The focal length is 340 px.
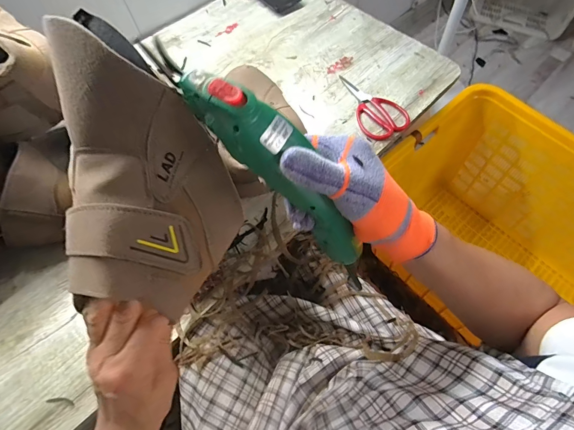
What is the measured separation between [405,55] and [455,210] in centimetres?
60.3

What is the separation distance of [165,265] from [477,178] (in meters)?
1.10

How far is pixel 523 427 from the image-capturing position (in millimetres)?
199

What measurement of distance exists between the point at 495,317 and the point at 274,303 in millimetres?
327

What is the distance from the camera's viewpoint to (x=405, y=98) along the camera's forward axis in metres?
0.70

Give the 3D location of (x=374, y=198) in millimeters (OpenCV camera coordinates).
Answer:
(67, -12, 252)

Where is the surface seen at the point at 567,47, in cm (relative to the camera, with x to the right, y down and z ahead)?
(137.9, -82.4, 153.9)

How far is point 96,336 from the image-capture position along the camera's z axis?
10.90 inches

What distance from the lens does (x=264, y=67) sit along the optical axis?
77.7 centimetres

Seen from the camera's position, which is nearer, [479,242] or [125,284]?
[125,284]

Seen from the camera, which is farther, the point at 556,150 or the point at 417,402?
the point at 556,150

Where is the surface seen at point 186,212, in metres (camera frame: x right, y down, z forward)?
(-0.077, -0.002, 0.279)

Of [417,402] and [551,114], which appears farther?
[551,114]

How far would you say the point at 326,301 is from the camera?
1.867 feet

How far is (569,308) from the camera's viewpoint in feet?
0.98

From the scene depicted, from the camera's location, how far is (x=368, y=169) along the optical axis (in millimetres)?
257

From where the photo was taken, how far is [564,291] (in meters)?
1.01

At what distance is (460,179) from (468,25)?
104.7 centimetres

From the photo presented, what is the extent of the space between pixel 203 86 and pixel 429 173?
1023 millimetres

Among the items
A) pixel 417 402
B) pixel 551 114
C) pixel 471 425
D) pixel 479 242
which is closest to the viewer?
pixel 471 425

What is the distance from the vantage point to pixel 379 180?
0.26 m

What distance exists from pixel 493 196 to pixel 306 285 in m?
0.82

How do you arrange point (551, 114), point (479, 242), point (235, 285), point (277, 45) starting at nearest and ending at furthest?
point (235, 285), point (277, 45), point (479, 242), point (551, 114)
